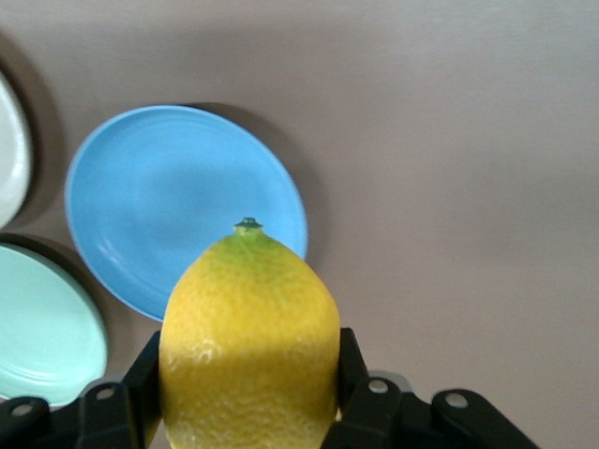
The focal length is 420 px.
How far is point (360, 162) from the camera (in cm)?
31.4
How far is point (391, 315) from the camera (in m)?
0.362
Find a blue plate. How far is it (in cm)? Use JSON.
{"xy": [163, 180], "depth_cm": 33.7}
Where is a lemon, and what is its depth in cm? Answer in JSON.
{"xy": [251, 326], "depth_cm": 11.1}
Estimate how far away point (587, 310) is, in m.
0.331
